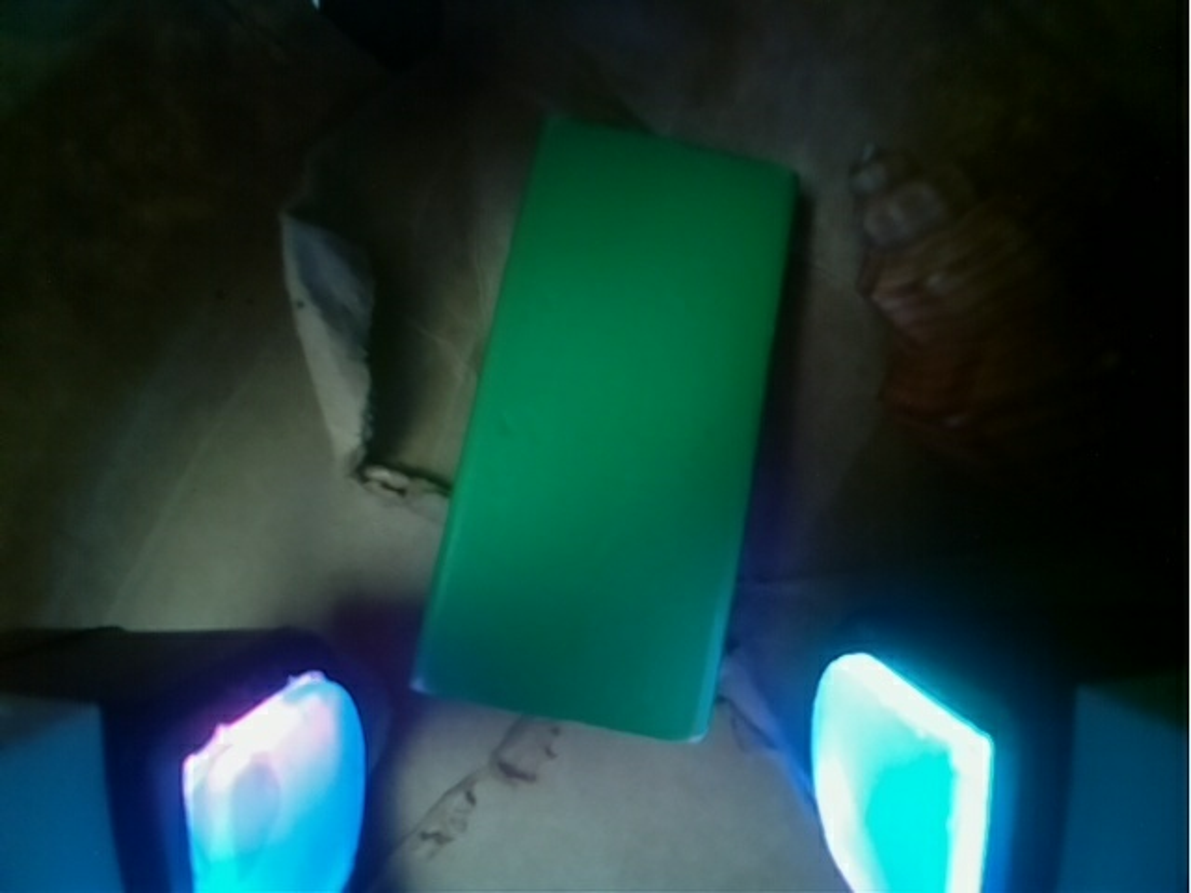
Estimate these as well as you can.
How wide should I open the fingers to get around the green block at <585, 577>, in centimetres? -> Close to 2.8 centimeters.
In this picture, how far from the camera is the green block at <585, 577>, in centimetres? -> I'd estimate 6.0 centimeters.
